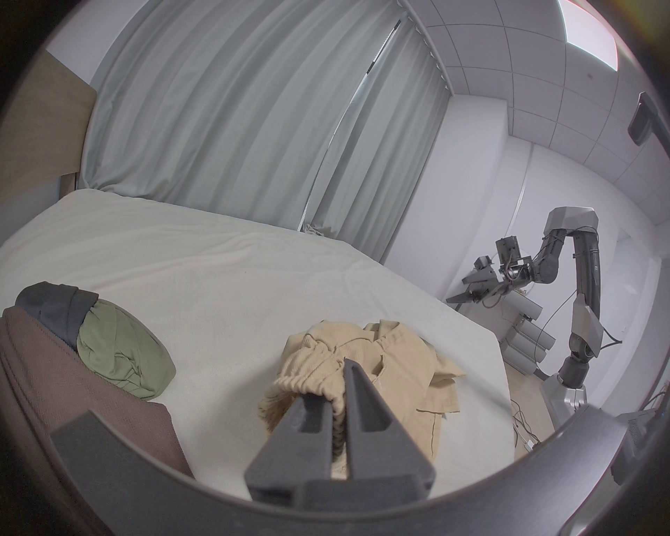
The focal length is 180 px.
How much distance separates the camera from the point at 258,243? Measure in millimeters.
~714mm
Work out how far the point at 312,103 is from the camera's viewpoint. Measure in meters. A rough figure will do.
~0.90m
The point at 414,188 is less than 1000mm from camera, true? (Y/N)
N
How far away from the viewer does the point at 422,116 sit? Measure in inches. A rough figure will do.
~59in
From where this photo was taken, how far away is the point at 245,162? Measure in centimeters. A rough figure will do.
~89cm
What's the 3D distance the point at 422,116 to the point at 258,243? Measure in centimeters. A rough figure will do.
~217cm
